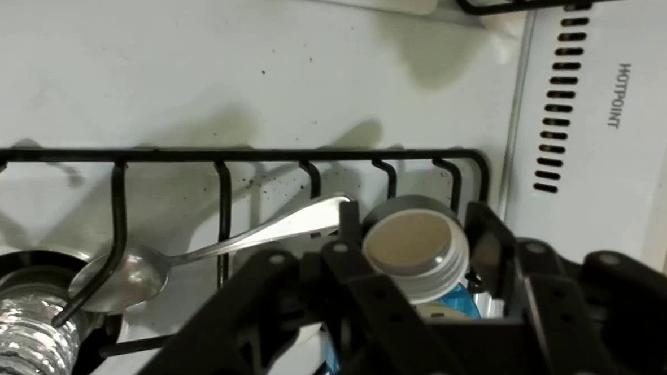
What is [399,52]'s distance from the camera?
300 mm

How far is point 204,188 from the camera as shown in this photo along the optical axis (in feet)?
0.954

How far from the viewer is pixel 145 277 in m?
0.265

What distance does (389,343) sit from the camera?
79 mm

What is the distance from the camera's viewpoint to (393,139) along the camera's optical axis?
316 mm

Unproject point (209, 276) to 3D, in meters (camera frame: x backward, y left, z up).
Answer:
(-0.303, 0.091, -0.065)

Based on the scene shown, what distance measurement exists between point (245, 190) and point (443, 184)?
16.8 cm

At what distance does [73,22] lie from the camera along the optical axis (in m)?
0.222

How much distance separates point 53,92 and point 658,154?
368 millimetres

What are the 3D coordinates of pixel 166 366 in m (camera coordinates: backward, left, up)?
(-0.081, 0.033, -0.035)

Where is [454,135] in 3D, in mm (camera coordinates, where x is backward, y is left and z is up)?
(-338, -99, 42)

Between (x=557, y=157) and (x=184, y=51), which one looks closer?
(x=184, y=51)

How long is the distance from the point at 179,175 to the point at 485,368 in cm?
24.3

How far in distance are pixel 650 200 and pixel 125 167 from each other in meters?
0.339

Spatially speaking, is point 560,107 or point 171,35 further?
point 560,107

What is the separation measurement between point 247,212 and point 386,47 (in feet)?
0.511

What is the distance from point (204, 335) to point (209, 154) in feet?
0.622

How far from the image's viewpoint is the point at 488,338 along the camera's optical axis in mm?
91

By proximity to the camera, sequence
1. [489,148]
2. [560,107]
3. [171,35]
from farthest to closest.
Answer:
[489,148] → [560,107] → [171,35]

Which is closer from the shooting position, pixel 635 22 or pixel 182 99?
pixel 182 99

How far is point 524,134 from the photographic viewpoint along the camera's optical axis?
0.343m

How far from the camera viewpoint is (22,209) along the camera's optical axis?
252 mm

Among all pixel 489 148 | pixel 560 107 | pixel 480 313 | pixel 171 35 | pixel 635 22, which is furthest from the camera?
pixel 480 313
